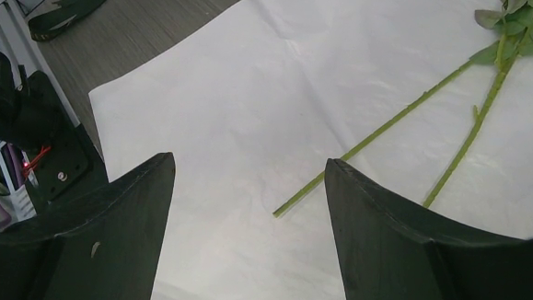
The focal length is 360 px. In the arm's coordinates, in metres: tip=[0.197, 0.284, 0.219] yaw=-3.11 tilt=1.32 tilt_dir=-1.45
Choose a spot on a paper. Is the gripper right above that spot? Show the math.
Paper: at (272, 90)
Spot straight below the gripper: (322, 232)
Error right in the picture ≈ -0.040 m
Error up in the picture ≈ 0.149 m
Picture right, in the arm's axes = (cos(yaw), sin(yaw)) = (cos(-3.11), sin(-3.11)) = (-1.000, -0.032)
Picture up, in the arm's axes = (-sin(yaw), cos(yaw)) = (0.032, -1.000)
Move = error right * picture right + error up * picture up = -0.040 * (-1.000, -0.032) + 0.149 * (0.032, -1.000) = (0.045, -0.148) m
New position = tip + move = (0.197, 0.284) + (0.045, -0.148) = (0.242, 0.136) m
Distance to move = sqrt(0.045^2 + (-0.148)^2) = 0.155 m
Lined up (within 0.02 m)? 0.155 >= 0.02, so no
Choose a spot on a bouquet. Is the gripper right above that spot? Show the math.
Bouquet: at (520, 24)
Spot straight below the gripper: (322, 232)
Error right in the picture ≈ 0.189 m
Error up in the picture ≈ 0.163 m
Picture right, in the arm's axes = (cos(yaw), sin(yaw)) = (cos(-3.11), sin(-3.11)) = (-1.000, -0.032)
Picture up, in the arm's axes = (-sin(yaw), cos(yaw)) = (0.032, -1.000)
Move = error right * picture right + error up * picture up = 0.189 * (-1.000, -0.032) + 0.163 * (0.032, -1.000) = (-0.184, -0.169) m
New position = tip + move = (0.197, 0.284) + (-0.184, -0.169) = (0.013, 0.115) m
Distance to move = sqrt((-0.184)^2 + (-0.169)^2) = 0.250 m
Lined up (within 0.02 m)? 0.250 >= 0.02, so no
